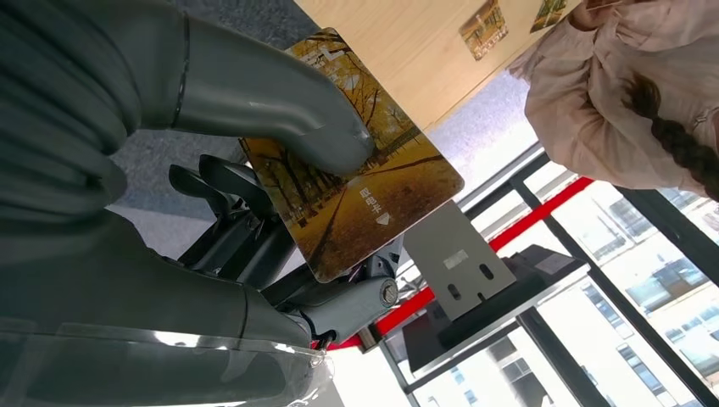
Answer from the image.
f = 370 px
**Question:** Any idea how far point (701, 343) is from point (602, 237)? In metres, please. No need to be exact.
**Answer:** Close to 0.89 metres.

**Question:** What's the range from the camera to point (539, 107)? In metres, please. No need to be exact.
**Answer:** Roughly 0.83 metres from the viewpoint.

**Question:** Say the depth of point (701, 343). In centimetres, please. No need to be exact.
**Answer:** Around 244 centimetres.

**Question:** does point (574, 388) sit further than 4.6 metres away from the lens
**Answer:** No.

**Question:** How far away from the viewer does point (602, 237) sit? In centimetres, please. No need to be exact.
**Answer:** About 288 centimetres from the camera.

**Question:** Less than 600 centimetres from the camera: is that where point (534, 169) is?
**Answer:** Yes.

